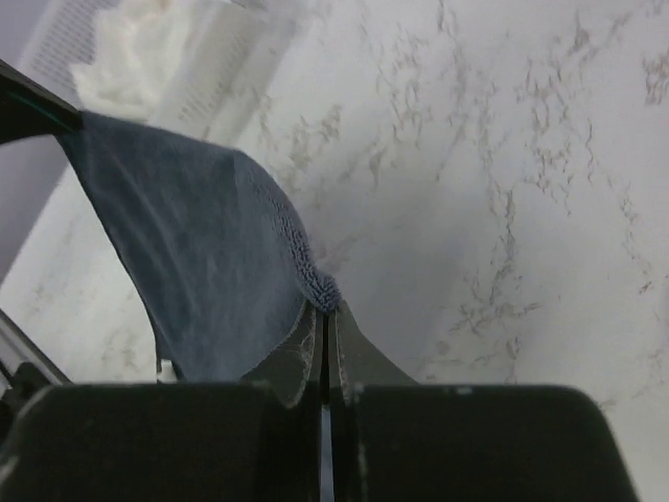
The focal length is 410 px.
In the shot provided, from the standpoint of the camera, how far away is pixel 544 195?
0.383 m

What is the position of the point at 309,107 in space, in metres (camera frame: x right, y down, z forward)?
(-0.029, -0.182, 0.514)

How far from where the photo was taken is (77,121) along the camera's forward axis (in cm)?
26.7

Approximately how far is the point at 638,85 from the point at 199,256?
16.44 inches

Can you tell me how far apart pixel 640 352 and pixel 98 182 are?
0.434 m

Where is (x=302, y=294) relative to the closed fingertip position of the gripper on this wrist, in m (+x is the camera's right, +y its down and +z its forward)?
(-0.009, -0.005, 0.003)

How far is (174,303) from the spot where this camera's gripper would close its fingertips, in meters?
0.175

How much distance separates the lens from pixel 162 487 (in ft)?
0.097

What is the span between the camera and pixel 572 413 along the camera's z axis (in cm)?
3.3

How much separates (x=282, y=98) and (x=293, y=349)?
1.625 feet

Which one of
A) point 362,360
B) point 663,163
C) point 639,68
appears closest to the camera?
point 362,360

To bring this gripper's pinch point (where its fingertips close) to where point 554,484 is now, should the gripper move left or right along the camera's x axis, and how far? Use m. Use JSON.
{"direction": "right", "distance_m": 0.018}

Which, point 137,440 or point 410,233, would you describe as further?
point 410,233

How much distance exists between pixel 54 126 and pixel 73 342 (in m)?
0.423

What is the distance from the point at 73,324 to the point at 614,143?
0.695m

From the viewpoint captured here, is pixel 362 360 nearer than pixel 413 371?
Yes

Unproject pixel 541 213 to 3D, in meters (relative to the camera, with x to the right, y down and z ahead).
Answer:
(0.196, -0.036, 0.380)

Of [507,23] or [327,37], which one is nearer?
[507,23]

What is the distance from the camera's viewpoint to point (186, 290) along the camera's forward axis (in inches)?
10.91

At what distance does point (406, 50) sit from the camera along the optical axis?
482 millimetres

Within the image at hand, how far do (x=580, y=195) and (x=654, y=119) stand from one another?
0.092 m

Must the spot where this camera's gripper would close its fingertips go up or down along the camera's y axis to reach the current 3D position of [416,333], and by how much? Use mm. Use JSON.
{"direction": "down", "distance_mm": 58}

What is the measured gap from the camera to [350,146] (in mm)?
477

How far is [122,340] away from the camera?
538 millimetres

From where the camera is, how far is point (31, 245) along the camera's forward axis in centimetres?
66.5

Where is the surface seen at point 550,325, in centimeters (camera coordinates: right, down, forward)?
(19.0, 6.4, 35.5)

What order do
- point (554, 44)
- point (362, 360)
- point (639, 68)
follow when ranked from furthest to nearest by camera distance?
point (554, 44)
point (639, 68)
point (362, 360)
